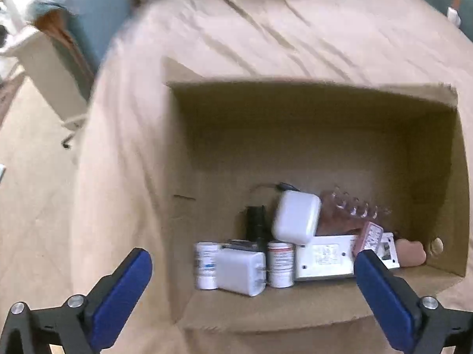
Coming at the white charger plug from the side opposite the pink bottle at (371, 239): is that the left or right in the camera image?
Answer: left
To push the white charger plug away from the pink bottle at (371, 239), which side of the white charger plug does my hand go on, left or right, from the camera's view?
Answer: right
